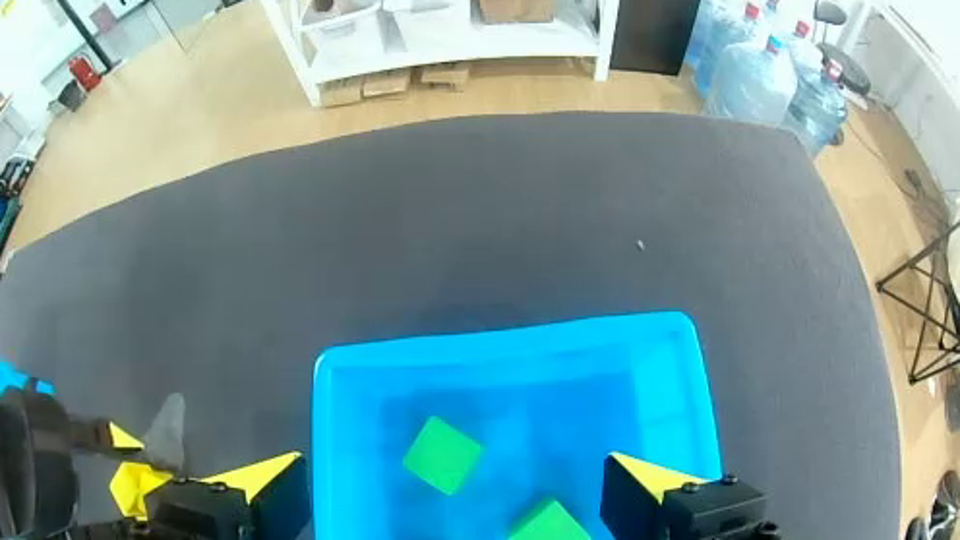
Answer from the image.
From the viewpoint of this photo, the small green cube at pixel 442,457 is 19.7 cm away.
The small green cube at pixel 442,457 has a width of 3.2 cm.
